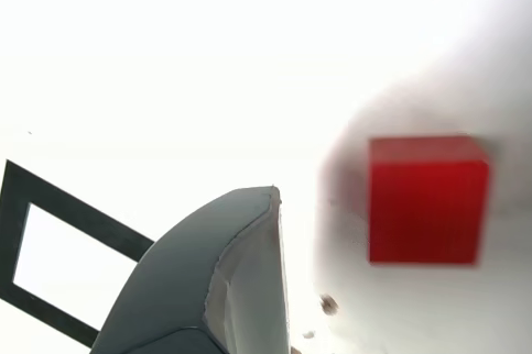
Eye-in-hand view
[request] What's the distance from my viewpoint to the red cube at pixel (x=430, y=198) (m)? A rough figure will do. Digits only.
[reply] 0.15
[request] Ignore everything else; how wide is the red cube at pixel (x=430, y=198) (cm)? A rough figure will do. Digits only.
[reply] 4
